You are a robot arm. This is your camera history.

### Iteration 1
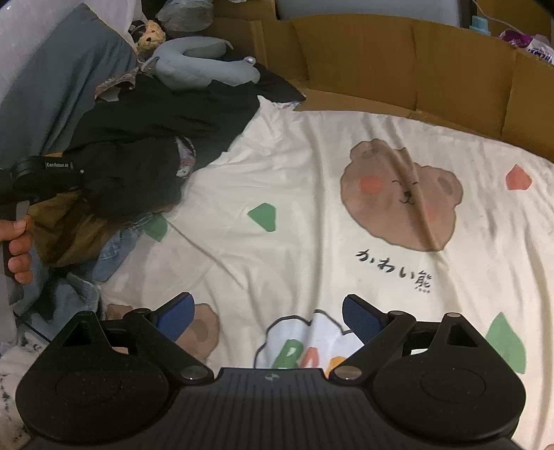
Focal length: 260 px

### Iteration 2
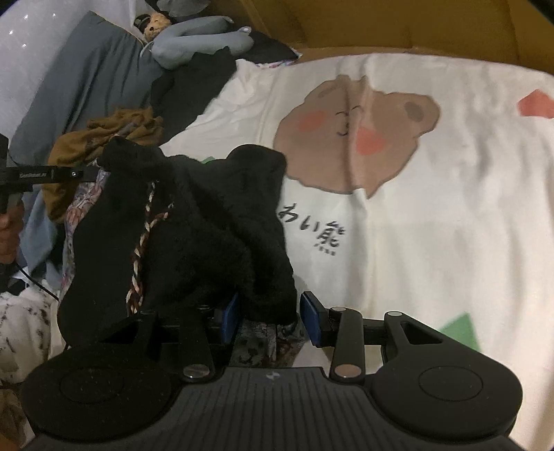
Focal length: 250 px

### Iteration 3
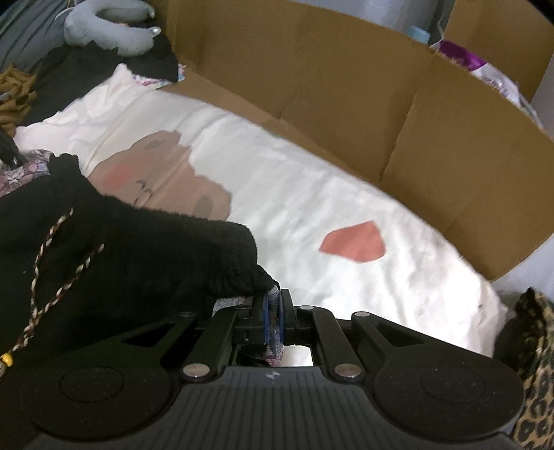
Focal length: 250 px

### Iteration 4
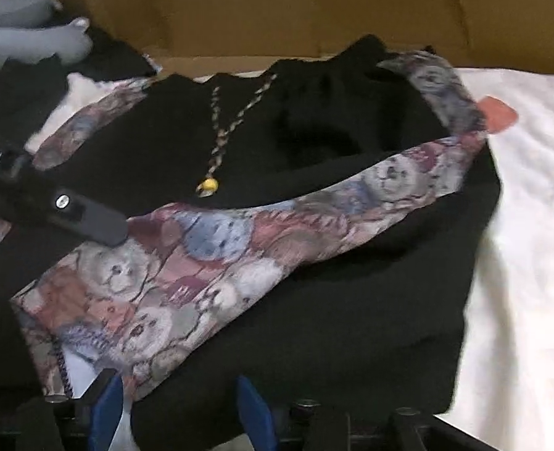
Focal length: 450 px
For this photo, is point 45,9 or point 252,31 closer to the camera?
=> Point 252,31.
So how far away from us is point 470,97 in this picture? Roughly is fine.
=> 34 cm.
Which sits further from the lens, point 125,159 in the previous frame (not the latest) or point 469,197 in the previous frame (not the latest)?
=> Point 125,159 in the previous frame (not the latest).
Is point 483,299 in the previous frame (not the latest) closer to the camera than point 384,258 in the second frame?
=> No.
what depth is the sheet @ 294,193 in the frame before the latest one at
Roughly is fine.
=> 30 cm.
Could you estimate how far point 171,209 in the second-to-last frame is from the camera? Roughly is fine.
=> 25 cm.
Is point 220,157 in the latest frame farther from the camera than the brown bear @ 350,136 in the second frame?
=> Yes.
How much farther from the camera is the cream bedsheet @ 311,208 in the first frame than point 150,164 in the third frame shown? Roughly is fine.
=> 10 cm.
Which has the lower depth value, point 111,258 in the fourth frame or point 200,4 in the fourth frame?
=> Point 111,258 in the fourth frame.
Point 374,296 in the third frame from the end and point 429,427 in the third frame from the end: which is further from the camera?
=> Point 374,296 in the third frame from the end.
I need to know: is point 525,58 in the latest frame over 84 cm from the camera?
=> No.
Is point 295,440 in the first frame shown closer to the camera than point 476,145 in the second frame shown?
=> Yes.
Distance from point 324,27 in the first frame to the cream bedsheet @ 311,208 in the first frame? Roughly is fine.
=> 45 cm.
